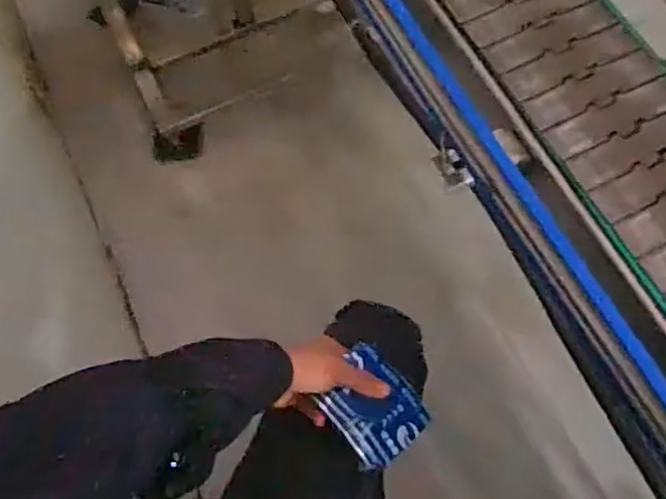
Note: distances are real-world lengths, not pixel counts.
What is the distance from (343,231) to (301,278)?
189mm

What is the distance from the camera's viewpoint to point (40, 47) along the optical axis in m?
1.595

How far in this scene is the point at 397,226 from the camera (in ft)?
5.755

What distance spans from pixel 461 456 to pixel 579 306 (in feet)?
3.997

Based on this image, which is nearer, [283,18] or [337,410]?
[337,410]

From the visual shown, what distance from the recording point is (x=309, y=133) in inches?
70.00

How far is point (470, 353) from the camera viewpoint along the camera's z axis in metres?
1.647

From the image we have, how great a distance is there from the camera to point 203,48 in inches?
62.53

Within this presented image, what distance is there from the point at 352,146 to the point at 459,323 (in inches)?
21.57

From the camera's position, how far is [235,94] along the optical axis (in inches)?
66.69

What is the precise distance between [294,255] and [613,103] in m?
1.297

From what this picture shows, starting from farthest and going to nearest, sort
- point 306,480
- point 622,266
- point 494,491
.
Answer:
point 494,491
point 306,480
point 622,266

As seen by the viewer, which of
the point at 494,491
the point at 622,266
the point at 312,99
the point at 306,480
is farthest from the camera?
the point at 312,99

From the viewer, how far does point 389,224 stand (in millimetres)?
1767

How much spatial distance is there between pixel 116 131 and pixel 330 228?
637 mm

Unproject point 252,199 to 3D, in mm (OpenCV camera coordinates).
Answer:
(-232, -142, 1860)

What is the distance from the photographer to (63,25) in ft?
5.221

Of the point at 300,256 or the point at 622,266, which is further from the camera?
the point at 300,256

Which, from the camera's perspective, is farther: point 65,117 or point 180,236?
point 180,236

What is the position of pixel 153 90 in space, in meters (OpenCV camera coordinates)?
(-0.427, -0.379, 1.546)

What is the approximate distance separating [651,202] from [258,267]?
1.387m

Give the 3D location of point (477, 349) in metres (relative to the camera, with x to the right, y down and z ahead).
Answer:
(0.362, 0.251, 1.632)

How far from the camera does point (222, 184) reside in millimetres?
1848
